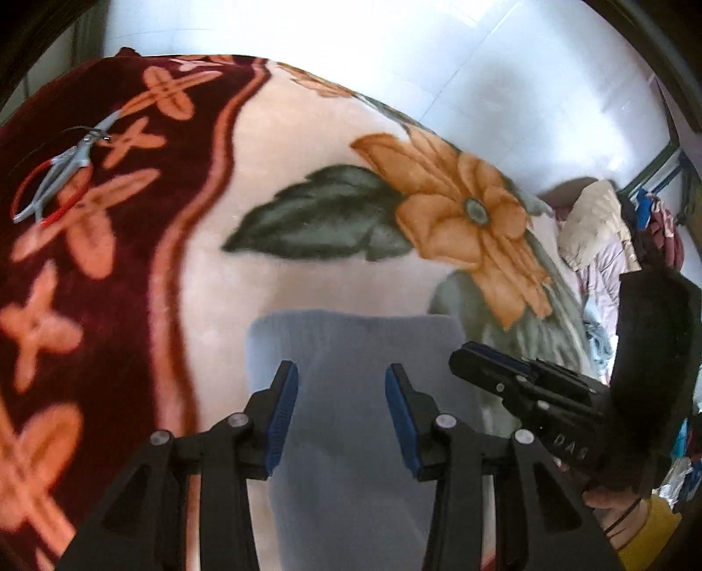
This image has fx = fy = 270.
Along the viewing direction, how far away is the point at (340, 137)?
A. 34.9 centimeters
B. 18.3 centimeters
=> A. 34.9 centimeters
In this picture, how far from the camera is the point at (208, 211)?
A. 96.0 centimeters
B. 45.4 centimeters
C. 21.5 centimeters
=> C. 21.5 centimeters
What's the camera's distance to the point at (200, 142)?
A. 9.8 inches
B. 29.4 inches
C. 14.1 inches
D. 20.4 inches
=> A. 9.8 inches
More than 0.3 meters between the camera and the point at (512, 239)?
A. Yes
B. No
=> A. Yes
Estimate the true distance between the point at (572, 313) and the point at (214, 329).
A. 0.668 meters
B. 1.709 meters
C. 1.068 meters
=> A. 0.668 meters
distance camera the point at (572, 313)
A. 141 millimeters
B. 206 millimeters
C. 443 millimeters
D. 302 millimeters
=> C. 443 millimeters
